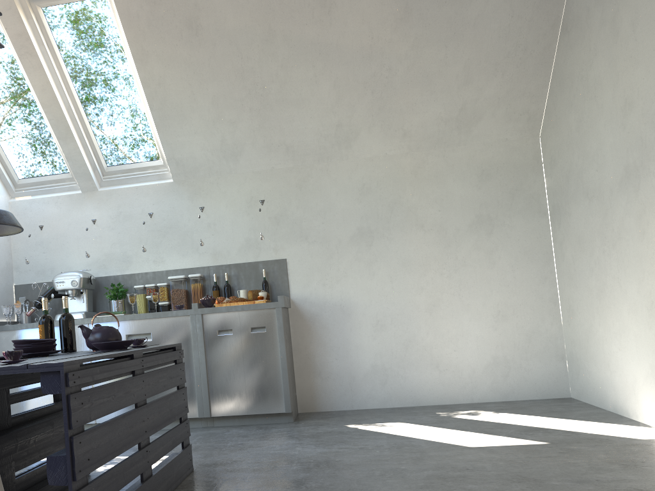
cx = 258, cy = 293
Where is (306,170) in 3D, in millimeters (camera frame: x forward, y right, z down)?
(5398, 473, -1186)

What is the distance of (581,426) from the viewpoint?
12.6 ft

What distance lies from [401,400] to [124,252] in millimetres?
3044

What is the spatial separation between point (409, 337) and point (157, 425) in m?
2.98

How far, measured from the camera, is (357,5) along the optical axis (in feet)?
14.4

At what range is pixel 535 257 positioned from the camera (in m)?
5.05

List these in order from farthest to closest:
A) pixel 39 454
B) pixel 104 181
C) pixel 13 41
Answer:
pixel 104 181, pixel 13 41, pixel 39 454

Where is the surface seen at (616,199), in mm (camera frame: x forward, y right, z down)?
(3822, 2452, -639)

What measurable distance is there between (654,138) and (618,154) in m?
0.43

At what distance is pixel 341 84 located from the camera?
4.82 m

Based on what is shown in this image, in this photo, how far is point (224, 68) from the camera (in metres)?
4.77

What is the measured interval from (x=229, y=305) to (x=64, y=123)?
7.54 feet

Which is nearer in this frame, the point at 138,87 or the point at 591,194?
the point at 591,194

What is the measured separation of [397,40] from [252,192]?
6.08 ft

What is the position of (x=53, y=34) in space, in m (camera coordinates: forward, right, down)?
(4.81, -1.74, -2.23)

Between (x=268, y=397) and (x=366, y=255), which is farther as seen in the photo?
(x=366, y=255)

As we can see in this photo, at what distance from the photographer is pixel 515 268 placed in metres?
5.07

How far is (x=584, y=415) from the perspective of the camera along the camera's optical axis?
13.6ft

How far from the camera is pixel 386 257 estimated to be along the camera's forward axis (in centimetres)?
525

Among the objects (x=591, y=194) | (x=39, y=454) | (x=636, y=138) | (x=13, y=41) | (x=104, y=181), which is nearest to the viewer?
(x=39, y=454)

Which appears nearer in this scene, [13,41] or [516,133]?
[13,41]

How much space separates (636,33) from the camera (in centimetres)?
339

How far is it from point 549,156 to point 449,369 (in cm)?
209
